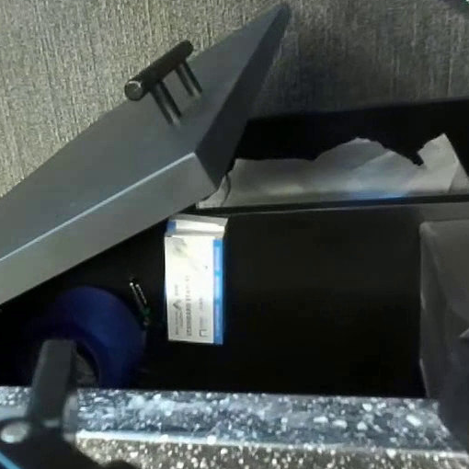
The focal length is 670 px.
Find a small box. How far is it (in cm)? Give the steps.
Position in the image: (194, 281)
Opposite edges: (192, 343), (195, 216)
Apparent size = sqrt((195 - 192)**2 + (343 - 216)**2) = 127 px
Real size ~ 12.9 cm
Depth = focal length * real size / apparent size = 670 * 12.9 / 127 = 68.1 cm
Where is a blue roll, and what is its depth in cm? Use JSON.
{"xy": [112, 333], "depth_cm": 66.3}
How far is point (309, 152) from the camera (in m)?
0.955
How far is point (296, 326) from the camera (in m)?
0.670
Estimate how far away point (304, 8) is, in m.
1.001
